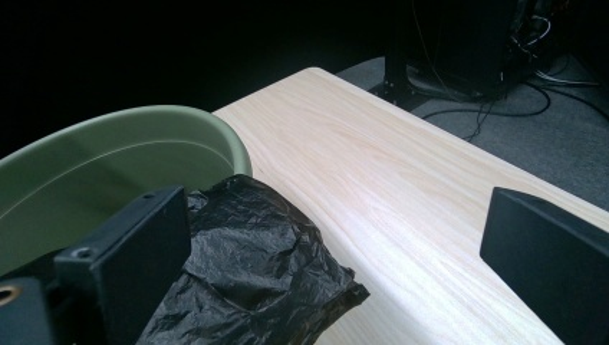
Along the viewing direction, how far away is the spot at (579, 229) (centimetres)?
Looks like 6.5cm.
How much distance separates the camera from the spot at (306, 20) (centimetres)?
The camera is 128.9cm from the spot at (306, 20).
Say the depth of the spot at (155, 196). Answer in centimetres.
The spot at (155, 196) sits about 7.9cm away.
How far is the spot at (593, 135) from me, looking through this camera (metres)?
The camera is 1.318m from the spot at (593, 135).
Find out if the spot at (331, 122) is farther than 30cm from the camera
Yes
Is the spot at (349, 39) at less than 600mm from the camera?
No
